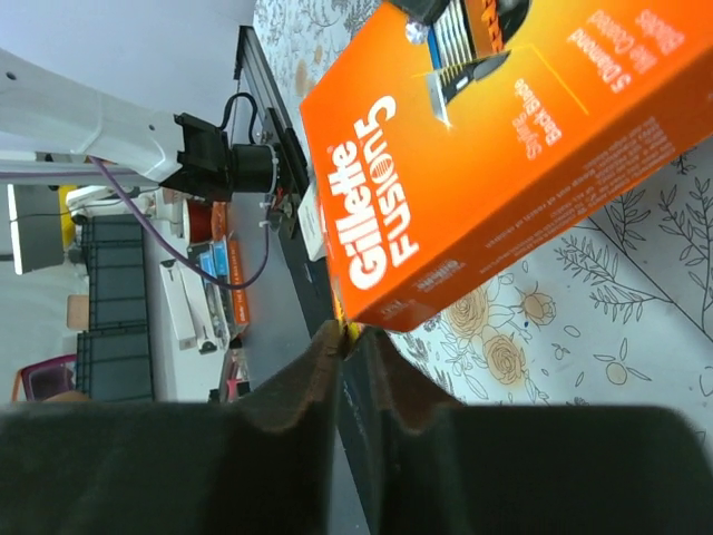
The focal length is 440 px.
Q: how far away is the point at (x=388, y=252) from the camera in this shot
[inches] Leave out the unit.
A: 4.7
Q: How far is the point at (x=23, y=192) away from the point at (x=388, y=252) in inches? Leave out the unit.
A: 42.9
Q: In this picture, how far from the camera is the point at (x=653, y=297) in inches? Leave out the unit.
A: 6.6
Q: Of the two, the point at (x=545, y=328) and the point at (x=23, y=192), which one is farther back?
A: point at (x=23, y=192)
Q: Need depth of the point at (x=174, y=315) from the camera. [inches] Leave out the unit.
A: 32.6
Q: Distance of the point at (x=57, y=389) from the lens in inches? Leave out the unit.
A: 82.6
